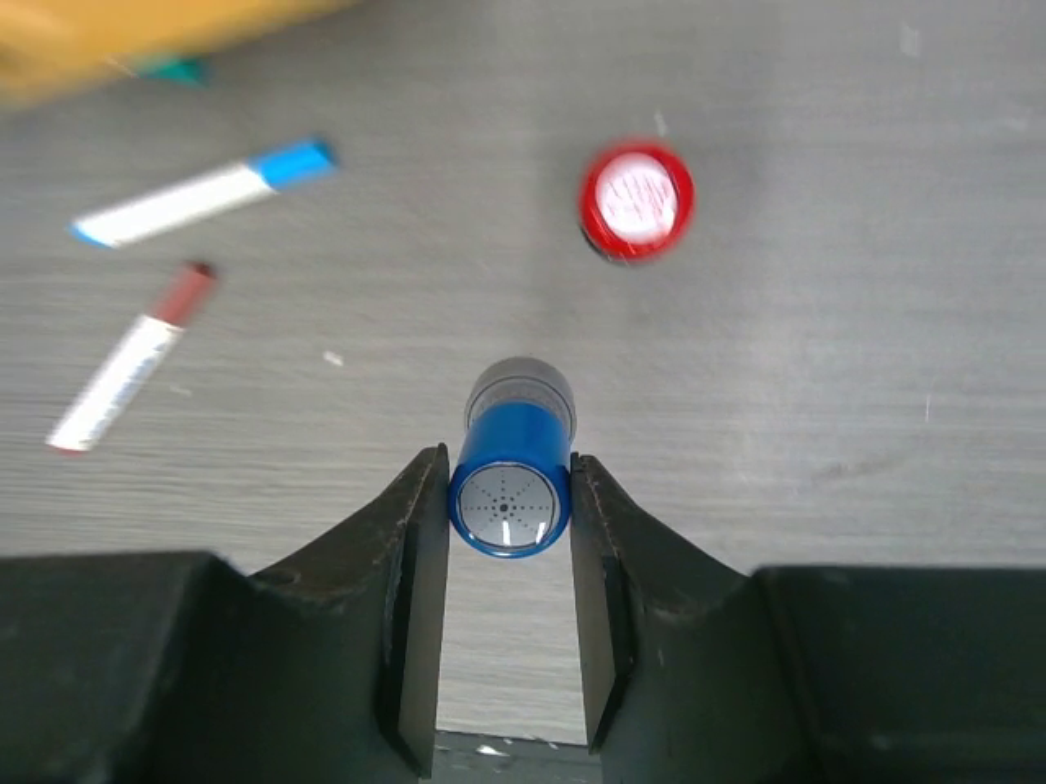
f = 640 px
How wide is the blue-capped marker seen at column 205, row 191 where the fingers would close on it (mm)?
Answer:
Around 18 mm, I'd say.
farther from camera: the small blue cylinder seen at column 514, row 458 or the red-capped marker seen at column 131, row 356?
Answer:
The red-capped marker is more distant.
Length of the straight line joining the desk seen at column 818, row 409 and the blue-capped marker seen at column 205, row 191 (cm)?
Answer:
Around 28.0 cm.
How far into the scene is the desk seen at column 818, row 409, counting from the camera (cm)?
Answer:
Close to 27.0 cm.
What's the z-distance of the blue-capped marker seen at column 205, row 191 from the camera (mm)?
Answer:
Estimated at 276 mm.
